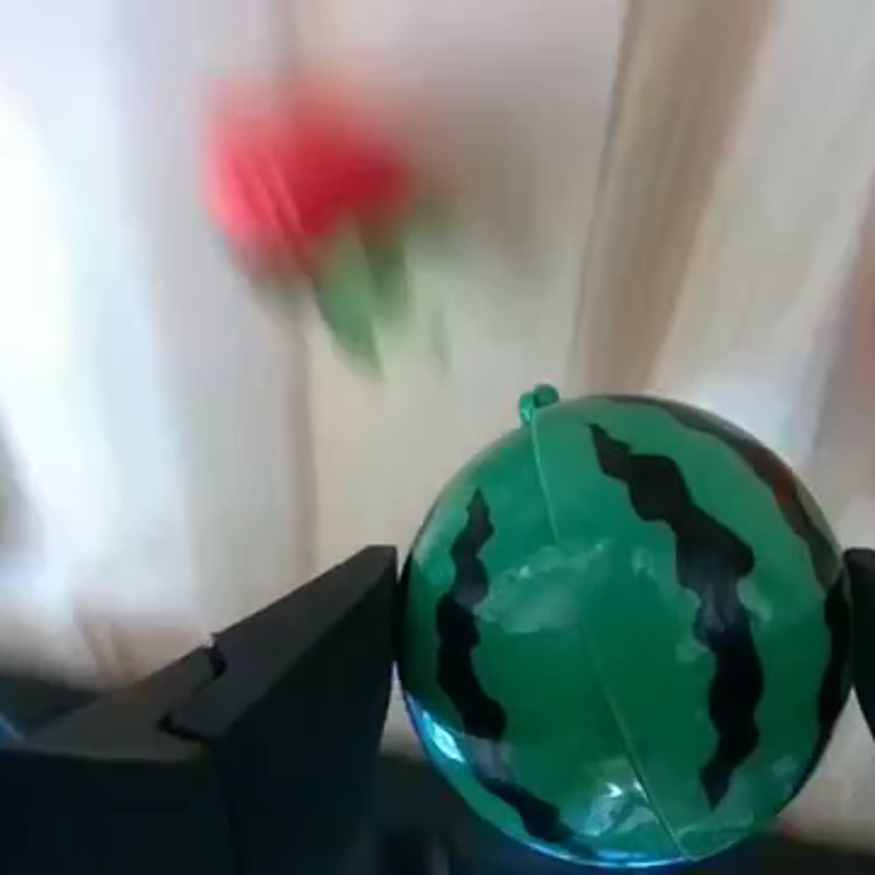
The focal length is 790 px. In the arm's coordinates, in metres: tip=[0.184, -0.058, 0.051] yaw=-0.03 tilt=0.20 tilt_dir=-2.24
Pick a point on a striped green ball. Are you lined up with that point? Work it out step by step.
Striped green ball: pixel (618, 623)
Going straight down, the gripper lands at: (619, 582)
Error right in the picture ≈ 0.001 m
Error up in the picture ≈ 0.014 m, ignoring height (the point only appears below the landing spot because of the viewpoint)
Picture right, in the arm's axes = (cos(yaw), sin(yaw)) = (cos(-0.03), sin(-0.03)) = (1.000, -0.030)
Picture up, in the arm's axes = (-sin(yaw), cos(yaw)) = (0.030, 1.000)
Move = error right × picture right + error up × picture up = 0.001 × (1.000, -0.030) + 0.014 × (0.030, 1.000) = (0.001, 0.014) m
New position = tip + move = (0.184, -0.058) + (0.001, 0.014) = (0.185, -0.044) m
Distance to move = √(0.001² + 0.014²) = 0.014 m
Lined up (within 0.02 m)? 0.014 < 0.02, so yes
